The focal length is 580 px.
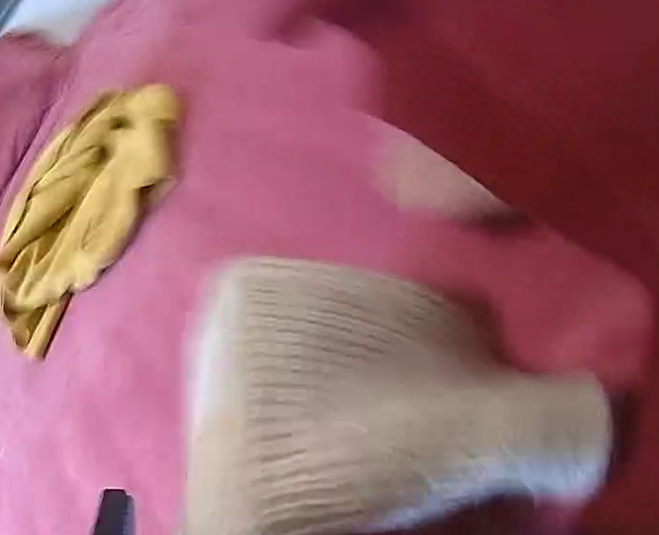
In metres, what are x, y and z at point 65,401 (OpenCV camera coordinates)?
(-0.192, 0.097, 0.385)

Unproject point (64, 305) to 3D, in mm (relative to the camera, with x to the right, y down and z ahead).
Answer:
(-225, 30, 459)

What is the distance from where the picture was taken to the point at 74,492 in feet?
1.036

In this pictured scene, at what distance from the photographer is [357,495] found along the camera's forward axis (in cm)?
10.3

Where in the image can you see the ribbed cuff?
(355, 391)

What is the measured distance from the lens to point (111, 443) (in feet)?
1.030

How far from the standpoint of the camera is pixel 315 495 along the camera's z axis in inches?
4.00

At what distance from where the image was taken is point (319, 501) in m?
0.101

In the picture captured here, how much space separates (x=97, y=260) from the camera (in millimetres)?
426

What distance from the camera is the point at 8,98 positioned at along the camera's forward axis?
1.037m

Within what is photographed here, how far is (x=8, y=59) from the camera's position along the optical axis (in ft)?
3.372
